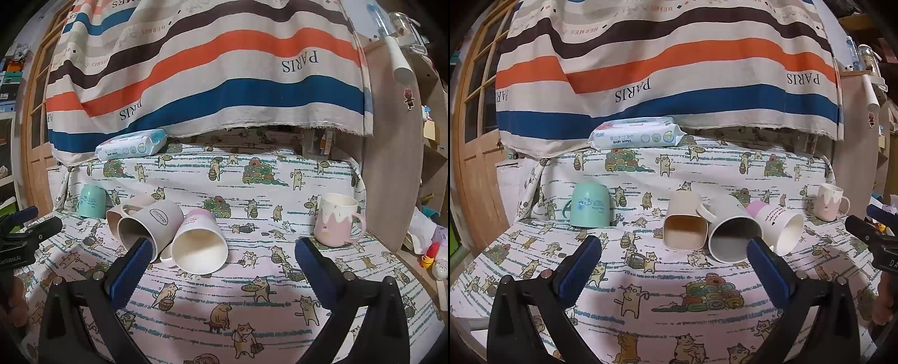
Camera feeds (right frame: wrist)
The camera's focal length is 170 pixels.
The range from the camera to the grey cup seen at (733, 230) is 30 centimeters.
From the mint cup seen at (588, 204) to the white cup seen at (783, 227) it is 35 centimeters.
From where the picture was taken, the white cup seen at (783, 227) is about 22 centimeters away.
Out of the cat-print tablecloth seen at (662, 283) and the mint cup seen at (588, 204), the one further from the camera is the mint cup.
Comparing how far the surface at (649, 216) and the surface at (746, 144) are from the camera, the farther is the surface at (746, 144).
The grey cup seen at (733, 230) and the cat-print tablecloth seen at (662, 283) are 17 centimeters apart.
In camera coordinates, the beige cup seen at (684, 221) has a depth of 32 centimeters.
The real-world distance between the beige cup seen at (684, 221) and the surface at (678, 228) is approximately 2 centimeters.
